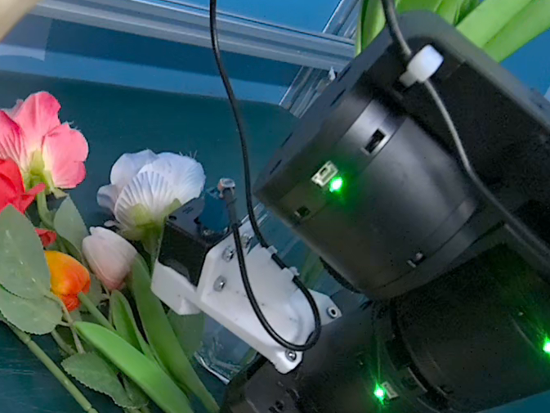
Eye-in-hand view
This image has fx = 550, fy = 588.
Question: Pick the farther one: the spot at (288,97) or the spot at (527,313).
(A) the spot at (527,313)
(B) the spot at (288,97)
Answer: B

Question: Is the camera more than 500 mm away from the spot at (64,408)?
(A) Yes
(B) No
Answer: B

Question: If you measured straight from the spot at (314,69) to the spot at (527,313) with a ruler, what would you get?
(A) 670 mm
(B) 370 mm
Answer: A

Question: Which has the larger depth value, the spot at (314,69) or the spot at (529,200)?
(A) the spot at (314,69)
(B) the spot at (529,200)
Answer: A

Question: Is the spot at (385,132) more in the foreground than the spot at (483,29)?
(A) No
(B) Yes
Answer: B

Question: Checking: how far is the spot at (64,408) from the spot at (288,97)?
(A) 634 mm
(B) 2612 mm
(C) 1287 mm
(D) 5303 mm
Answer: A

